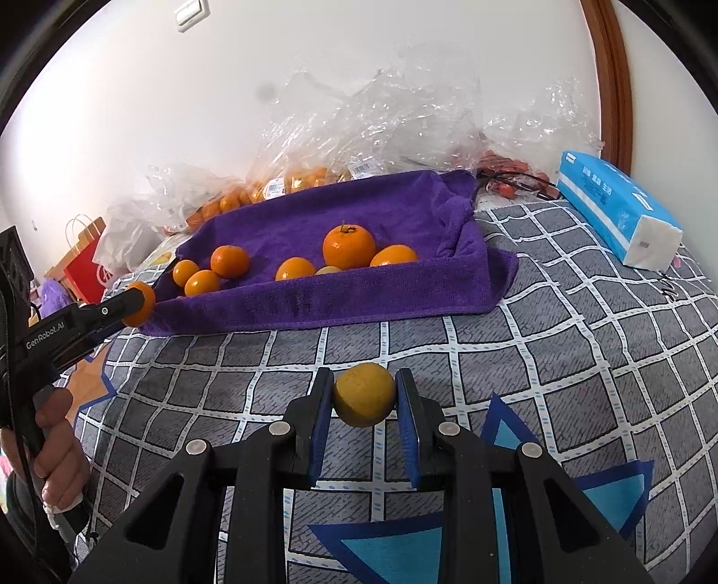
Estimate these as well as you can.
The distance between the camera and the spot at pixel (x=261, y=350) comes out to 191 millimeters.
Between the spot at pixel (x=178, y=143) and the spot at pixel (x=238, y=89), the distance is 208 millimeters.
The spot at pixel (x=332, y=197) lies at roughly 337 millimeters from the camera.
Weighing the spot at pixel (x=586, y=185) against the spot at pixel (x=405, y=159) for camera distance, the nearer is the spot at pixel (x=586, y=185).
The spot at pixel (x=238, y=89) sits 376 millimeters from the camera.
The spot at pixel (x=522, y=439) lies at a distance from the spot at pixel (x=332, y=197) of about 329 millimeters.
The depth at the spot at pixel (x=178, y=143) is 453 millimeters.
